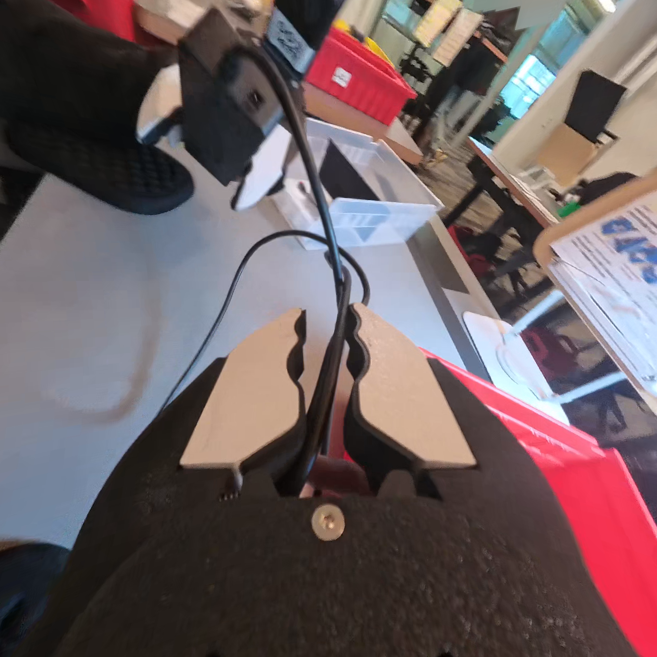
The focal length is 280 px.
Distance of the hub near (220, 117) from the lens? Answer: About 0.147 metres.
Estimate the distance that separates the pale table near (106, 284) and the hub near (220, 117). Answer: It's about 0.209 metres.
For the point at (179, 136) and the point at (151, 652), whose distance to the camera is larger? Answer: The point at (179, 136) is more distant.
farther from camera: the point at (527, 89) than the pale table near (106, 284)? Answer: Yes
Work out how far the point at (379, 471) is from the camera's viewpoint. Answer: 0.072 metres.
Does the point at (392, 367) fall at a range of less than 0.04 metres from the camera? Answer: No
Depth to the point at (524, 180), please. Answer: It's roughly 1.853 metres from the lens.
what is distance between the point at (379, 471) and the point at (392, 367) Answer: Somewhere around 0.032 metres.
